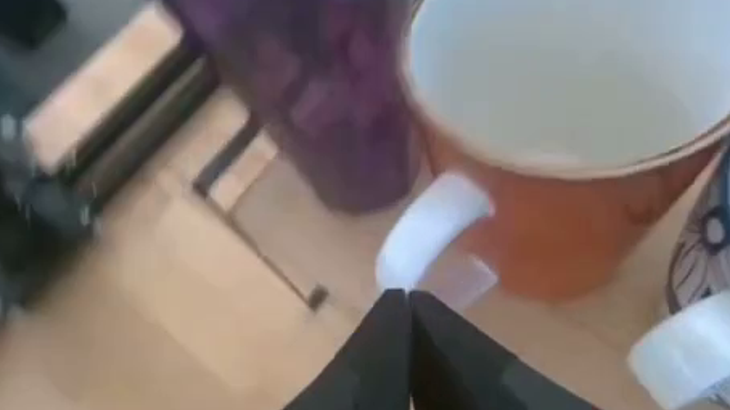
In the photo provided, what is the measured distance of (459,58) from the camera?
15.8 cm

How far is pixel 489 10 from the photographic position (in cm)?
16.2

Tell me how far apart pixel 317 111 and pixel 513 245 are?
8.6 centimetres

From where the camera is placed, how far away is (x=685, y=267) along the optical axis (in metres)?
0.148

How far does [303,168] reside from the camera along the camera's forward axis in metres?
0.237

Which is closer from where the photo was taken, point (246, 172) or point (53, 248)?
point (246, 172)

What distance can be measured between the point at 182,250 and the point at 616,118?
41.0cm

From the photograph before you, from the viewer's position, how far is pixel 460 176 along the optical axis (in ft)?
0.481

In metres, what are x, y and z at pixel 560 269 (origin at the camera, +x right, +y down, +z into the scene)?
(0.068, 0.023, 0.181)

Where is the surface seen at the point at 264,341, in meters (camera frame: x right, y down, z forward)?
(-0.080, 0.109, 0.405)

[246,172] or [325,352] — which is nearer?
[246,172]

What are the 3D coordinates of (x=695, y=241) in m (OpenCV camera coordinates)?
(0.090, 0.010, 0.141)

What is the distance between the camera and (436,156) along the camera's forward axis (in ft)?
0.501

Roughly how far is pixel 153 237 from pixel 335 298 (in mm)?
298

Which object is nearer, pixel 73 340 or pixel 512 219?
pixel 512 219

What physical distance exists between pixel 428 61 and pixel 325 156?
7.9 cm

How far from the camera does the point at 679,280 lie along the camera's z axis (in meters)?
0.154

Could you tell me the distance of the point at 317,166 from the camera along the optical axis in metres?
0.230

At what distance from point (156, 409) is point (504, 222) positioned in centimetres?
35.0

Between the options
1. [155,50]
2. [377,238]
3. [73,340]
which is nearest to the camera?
[377,238]

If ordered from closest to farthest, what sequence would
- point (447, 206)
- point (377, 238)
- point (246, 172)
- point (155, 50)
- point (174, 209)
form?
1. point (447, 206)
2. point (377, 238)
3. point (246, 172)
4. point (174, 209)
5. point (155, 50)

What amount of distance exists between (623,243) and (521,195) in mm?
57

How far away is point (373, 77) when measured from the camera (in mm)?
195
